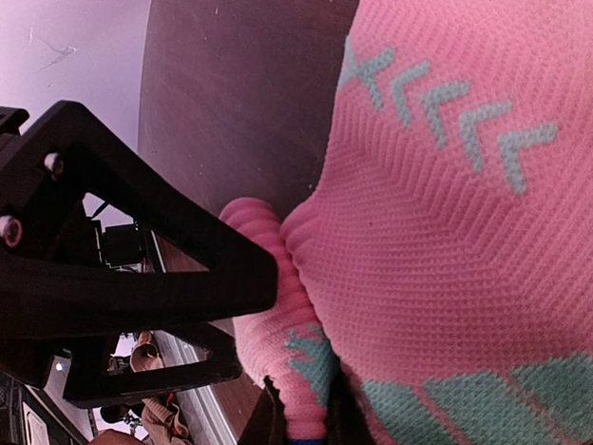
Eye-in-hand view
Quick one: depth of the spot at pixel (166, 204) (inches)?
3.0 inches

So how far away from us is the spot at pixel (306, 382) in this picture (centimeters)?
7.2 centimeters

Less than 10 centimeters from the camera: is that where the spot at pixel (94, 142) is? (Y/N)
Y

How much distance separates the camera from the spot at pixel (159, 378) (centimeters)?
11.1 centimeters

